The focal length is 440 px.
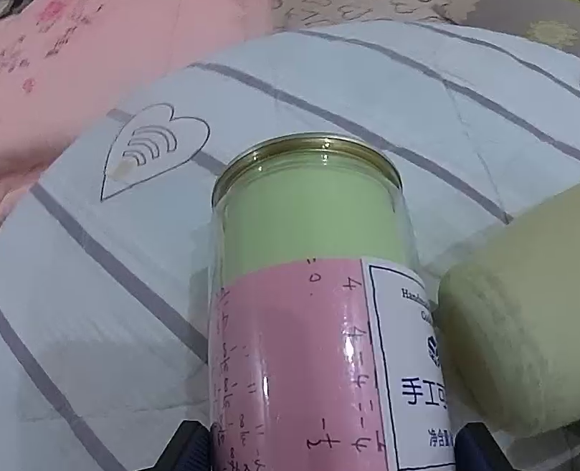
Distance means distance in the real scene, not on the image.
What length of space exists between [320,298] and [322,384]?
0.020m

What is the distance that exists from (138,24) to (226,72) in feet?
1.869

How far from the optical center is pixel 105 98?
585 millimetres

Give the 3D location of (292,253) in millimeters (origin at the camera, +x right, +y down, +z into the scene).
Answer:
(1, 4, 110)

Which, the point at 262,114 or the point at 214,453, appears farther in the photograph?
the point at 262,114

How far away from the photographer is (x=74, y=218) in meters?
0.213

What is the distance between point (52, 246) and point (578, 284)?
0.738 feet

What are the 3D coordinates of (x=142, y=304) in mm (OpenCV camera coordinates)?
(-62, 27, 177)

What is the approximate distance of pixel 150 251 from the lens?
0.628ft

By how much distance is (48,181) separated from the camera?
9.24 inches

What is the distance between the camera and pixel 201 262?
7.27 inches

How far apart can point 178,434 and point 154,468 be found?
0.014 metres

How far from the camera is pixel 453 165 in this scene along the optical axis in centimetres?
19.9

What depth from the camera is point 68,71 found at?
632 millimetres

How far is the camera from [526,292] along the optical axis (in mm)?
103

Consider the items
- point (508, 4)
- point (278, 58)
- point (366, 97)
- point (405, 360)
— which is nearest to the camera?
point (405, 360)

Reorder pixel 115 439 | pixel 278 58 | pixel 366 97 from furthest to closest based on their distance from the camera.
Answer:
1. pixel 278 58
2. pixel 366 97
3. pixel 115 439

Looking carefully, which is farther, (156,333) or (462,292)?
(156,333)

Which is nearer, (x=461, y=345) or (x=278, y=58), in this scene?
(x=461, y=345)

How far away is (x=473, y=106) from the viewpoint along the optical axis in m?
0.223

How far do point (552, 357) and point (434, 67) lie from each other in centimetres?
20.2

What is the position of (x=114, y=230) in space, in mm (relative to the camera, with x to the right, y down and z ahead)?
(-85, -5, 202)

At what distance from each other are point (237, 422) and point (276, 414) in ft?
0.037
